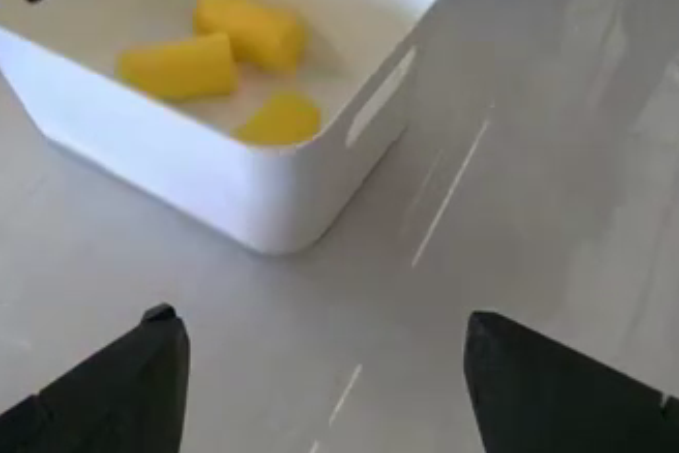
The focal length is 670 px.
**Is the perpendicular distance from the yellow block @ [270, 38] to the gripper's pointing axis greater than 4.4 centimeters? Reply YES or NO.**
NO.

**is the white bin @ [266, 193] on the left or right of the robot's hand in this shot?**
Left.

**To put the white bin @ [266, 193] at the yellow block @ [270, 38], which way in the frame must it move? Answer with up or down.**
Up.

